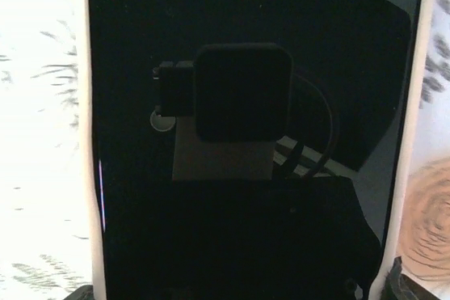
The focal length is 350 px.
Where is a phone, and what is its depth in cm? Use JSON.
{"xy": [244, 252], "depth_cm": 8.8}
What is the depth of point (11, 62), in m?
0.083
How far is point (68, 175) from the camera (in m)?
0.090
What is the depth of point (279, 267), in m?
0.089
